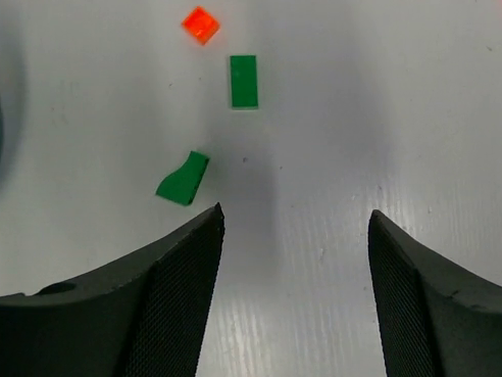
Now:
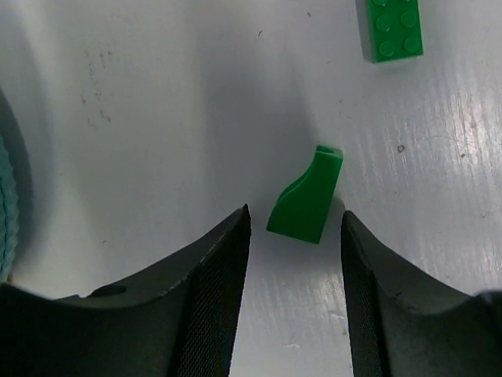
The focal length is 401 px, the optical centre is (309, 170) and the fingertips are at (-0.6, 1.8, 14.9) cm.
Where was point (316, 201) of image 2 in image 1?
[189, 181]
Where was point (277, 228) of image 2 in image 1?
[162, 194]
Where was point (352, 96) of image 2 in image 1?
[218, 126]
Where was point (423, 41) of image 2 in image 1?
[259, 100]
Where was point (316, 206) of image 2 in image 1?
[188, 184]
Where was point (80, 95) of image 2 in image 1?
[51, 105]
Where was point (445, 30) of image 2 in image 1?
[273, 97]
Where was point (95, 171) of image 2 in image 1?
[49, 151]
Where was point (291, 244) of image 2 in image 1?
[169, 207]
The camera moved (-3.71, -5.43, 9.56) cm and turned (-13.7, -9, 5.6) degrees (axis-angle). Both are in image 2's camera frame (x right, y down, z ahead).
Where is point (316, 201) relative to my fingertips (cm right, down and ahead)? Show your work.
Match in image 1: (189, 181)
Lens distortion: small
Corrected for the turn = (189, 181) rotated by (13.7, 9, -5.6) degrees = (251, 94)
Shift in y = 94 − 201 = -107 px
Pixels from centre = 94 − 170 = -76 px
Depth = (focal length × move down − pixels from centre × move ahead) ÷ shift = (401 × (-5.43) − (-76) × 9.56) ÷ (-107) = (-2177.43 − (-726.56)) ÷ (-107) = -1450.87 ÷ (-107) = 13.6 cm
Right of the camera = (x − centre x) × depth ÷ focal length = (316 − 309) × 13.6 ÷ 401 = 0.2 cm
Down from the camera = (y − centre y) × depth ÷ focal length = (201 − 170) × 13.6 ÷ 401 = 1.1 cm
From the fingertips = (right, down, depth) − fingertips = (0.2, 1.1, 13.6) − (-0.6, 1.8, 14.9) = (0.8, -0.7, -1.3) cm
Between the fingers? maybe
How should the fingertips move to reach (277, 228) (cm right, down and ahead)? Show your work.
Match in image 1: (162, 194)
Lens distortion: small
Corrected for the turn = (162, 194) rotated by (13.7, 9, -5.6) degrees = (227, 109)
Shift in y = 109 − 228 = -119 px
Pixels from centre = 109 − 170 = -61 px
Depth = (focal length × move down − pixels from centre × move ahead) ÷ shift = (401 × (-5.43) − (-61) × 9.56) ÷ (-119) = (-2177.43 − (-583.16)) ÷ (-119) = -1594.27 ÷ (-119) = 13.4 cm
Right of the camera = (x − centre x) × depth ÷ focal length = (277 − 309) × 13.4 ÷ 401 = -1.1 cm
Down from the camera = (y − centre y) × depth ÷ focal length = (228 − 170) × 13.4 ÷ 401 = 1.9 cm
From the fingertips = (right, down, depth) − fingertips = (-1.1, 1.9, 13.4) − (-0.6, 1.8, 14.9) = (-0.5, 0.1, -1.5) cm
Between the fingers? maybe
